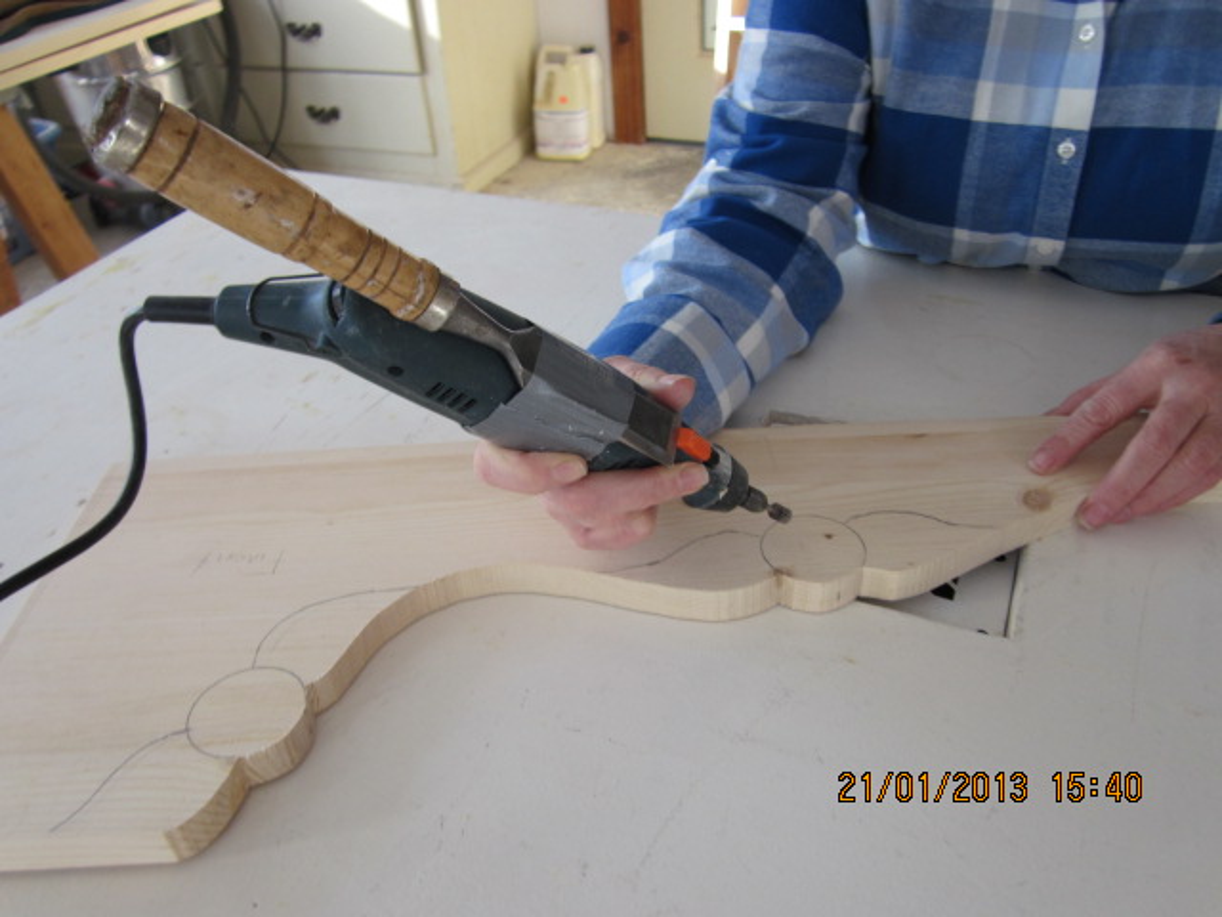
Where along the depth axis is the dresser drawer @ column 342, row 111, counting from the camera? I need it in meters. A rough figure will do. 2.5
